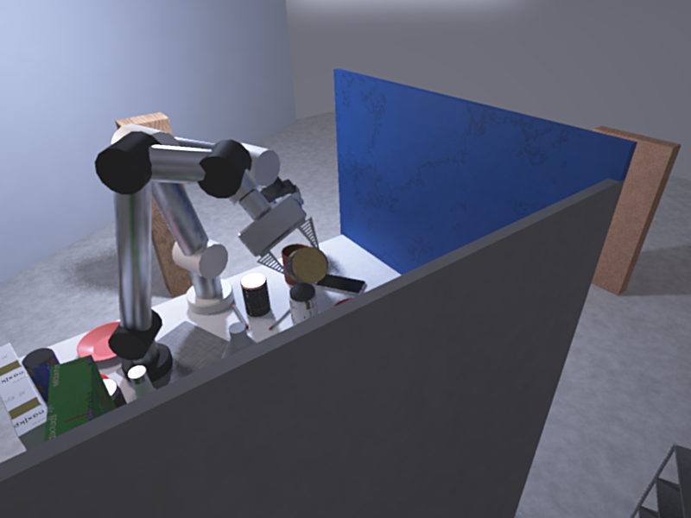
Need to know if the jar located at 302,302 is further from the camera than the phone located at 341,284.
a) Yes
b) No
b) No
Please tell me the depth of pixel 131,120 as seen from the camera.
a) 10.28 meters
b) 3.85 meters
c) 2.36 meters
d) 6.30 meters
c) 2.36 meters
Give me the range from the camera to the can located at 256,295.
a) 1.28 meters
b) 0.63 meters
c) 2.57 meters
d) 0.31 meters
a) 1.28 meters
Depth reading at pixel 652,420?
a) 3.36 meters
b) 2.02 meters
b) 2.02 meters
